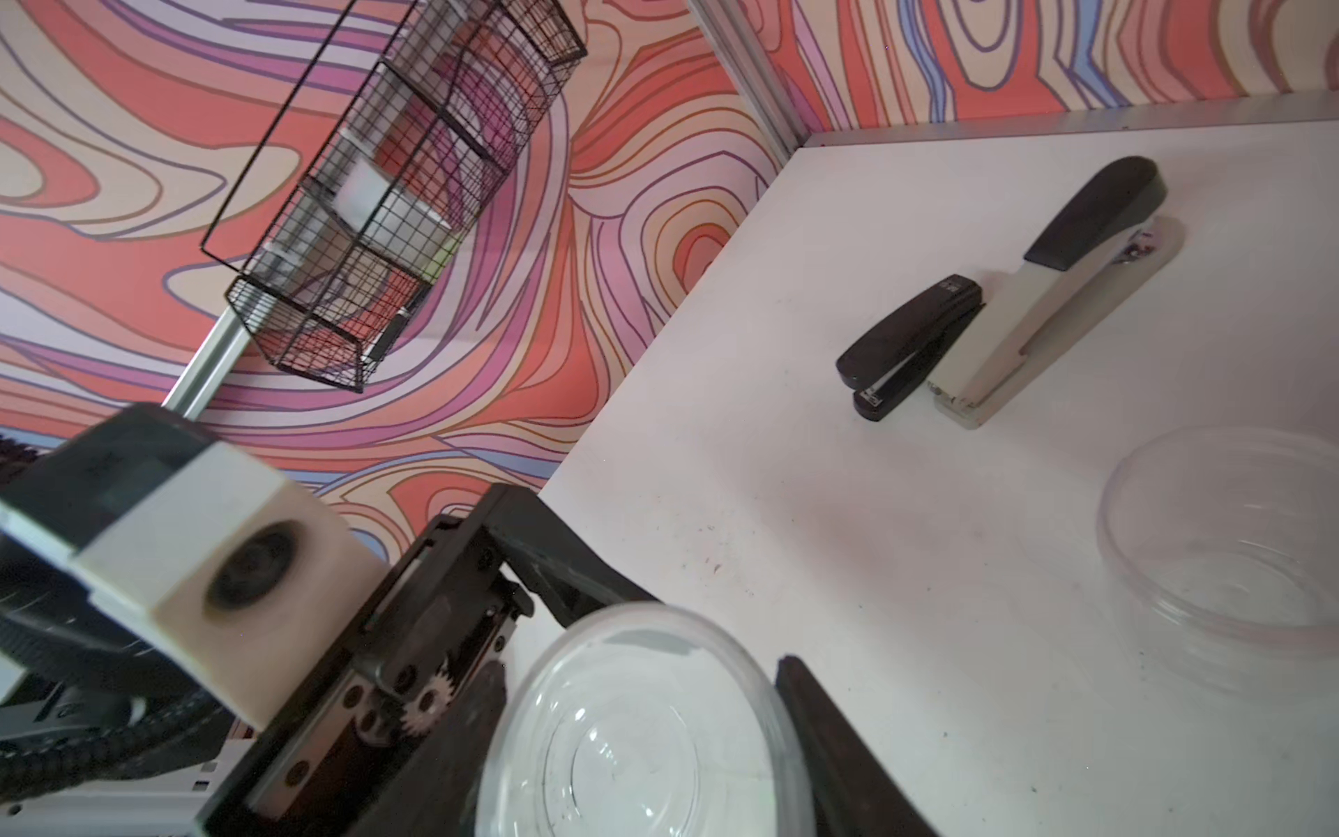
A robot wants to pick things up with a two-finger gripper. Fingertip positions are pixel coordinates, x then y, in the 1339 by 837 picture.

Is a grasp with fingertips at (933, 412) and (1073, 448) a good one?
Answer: No

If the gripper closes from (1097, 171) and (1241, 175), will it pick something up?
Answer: No

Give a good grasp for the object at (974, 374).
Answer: [[985, 293], [1123, 312]]

